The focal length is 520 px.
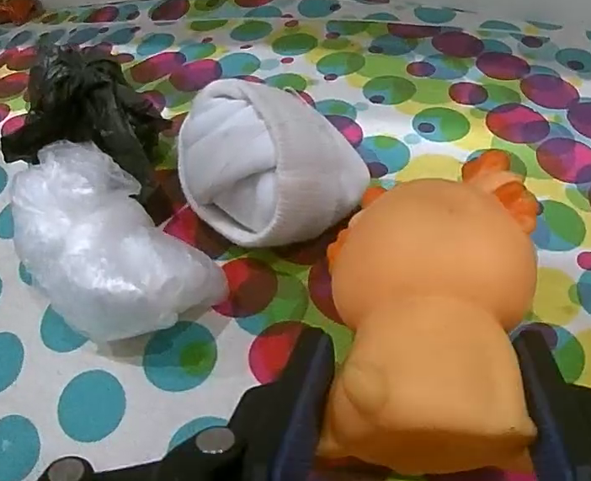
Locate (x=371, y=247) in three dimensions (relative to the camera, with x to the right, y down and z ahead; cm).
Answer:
(1.8, 0.2, 11.9)

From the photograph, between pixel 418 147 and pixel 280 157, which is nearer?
pixel 280 157

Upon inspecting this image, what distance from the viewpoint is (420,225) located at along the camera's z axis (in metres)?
0.11

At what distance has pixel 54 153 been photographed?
0.15 meters

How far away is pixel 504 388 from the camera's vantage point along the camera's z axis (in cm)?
8.8

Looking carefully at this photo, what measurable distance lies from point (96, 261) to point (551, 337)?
135 millimetres

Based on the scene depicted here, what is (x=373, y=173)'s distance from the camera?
197 mm

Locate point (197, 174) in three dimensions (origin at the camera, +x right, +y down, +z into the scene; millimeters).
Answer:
(-32, -20, 162)

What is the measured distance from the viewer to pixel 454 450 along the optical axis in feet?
0.30

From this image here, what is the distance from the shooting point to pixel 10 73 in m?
0.30

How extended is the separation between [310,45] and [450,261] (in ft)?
0.65

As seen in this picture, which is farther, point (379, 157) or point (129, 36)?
point (129, 36)

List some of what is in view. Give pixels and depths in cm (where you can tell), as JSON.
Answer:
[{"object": "clear plastic bag", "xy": [101, 246]}, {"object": "rolled white sock", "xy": [265, 166], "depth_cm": 15.1}, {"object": "orange rubber toy", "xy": [438, 296], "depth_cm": 10.4}]

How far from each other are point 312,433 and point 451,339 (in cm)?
3.2

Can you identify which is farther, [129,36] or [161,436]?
[129,36]

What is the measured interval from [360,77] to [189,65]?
9.5cm

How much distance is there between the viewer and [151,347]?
0.524 ft

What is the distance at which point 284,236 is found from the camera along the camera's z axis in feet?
0.53
